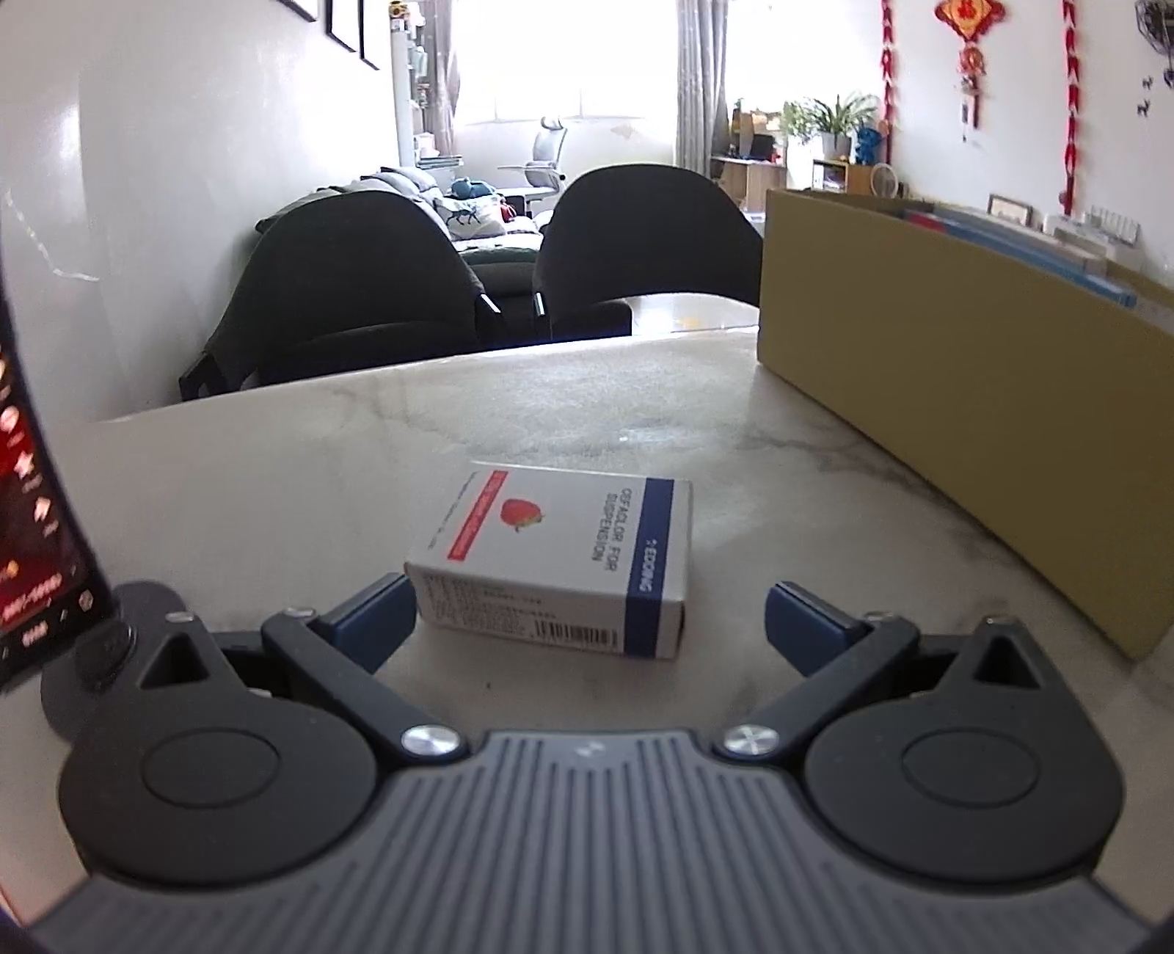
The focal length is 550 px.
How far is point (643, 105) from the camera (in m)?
3.900
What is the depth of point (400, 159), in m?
3.040
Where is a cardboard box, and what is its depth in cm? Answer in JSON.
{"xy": [556, 558], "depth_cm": 17.1}
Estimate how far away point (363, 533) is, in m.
0.225
